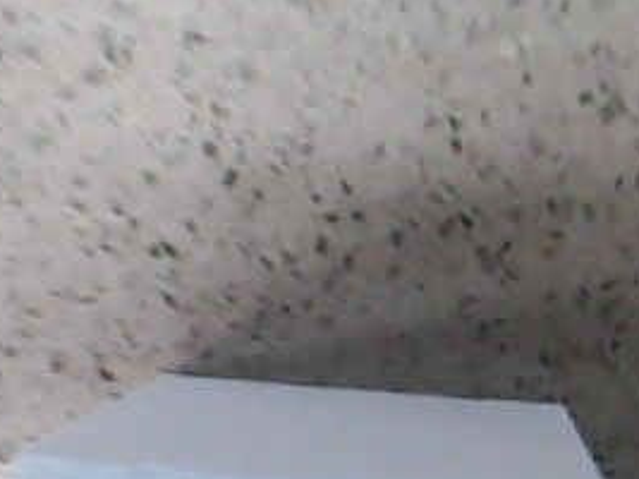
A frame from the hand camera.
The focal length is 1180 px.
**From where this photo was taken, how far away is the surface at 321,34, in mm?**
Looks like 174 mm.

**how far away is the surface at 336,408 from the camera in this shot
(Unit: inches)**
Looks like 6.1 in.

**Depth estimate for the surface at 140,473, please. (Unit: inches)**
Somewhere near 4.6 in.

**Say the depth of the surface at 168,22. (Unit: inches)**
The depth is 7.0 in.

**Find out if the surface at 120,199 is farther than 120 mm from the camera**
Yes.

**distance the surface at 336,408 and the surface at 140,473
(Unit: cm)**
I get 4.3 cm.

